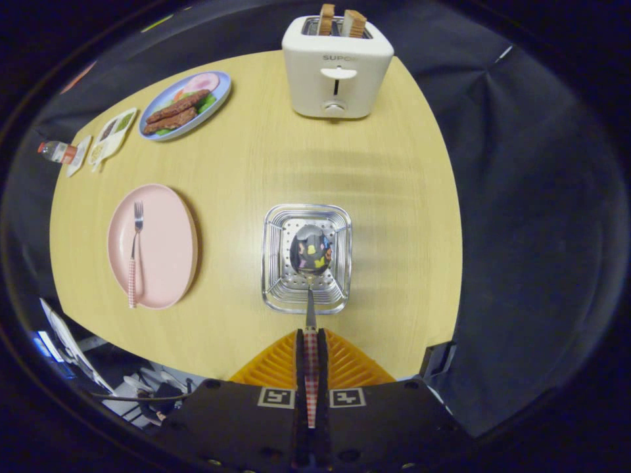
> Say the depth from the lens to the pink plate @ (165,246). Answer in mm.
267mm
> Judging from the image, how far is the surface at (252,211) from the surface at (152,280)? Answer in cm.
21.5cm
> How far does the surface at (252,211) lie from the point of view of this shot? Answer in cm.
28.1cm
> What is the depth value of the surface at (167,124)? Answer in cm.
25.0cm
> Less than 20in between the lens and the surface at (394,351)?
yes
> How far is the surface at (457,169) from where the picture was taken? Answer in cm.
43.6cm
